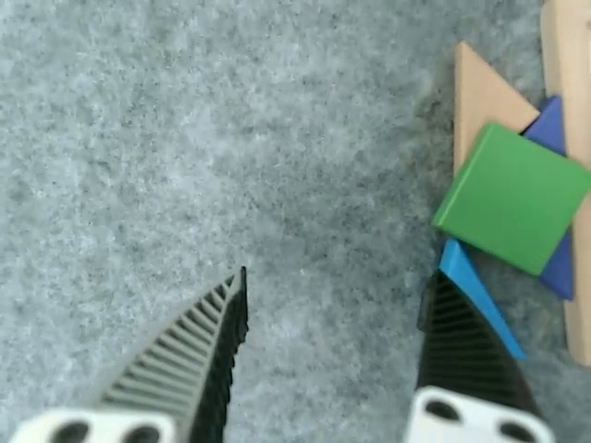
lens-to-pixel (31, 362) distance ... 15.8 centimeters
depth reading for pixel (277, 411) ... 15.3 centimeters
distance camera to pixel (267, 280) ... 14.8 centimeters
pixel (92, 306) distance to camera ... 15.4 centimeters
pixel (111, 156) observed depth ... 15.0 centimeters
